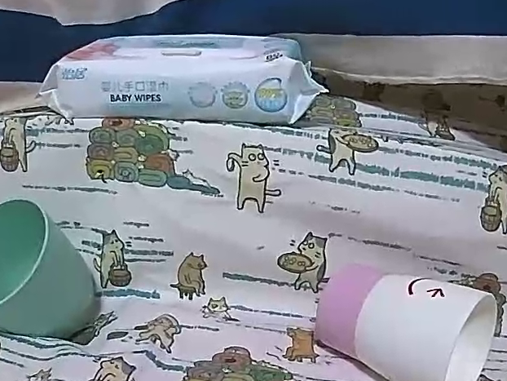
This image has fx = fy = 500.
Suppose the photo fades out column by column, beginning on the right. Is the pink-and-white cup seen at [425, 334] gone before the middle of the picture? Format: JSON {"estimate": "yes"}
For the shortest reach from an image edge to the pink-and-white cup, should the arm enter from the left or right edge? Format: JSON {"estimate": "right"}
